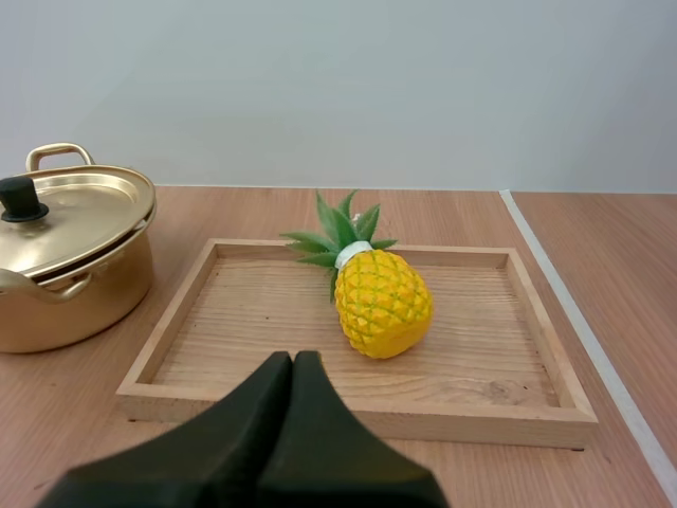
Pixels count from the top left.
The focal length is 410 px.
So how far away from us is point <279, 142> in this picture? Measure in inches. 17.8
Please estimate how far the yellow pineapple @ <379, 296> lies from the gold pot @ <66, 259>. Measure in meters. 0.188
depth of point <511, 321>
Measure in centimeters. 28.9
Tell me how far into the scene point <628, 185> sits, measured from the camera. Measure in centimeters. 45.4
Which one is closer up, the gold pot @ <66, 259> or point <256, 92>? gold pot @ <66, 259>
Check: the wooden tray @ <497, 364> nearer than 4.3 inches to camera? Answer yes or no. No
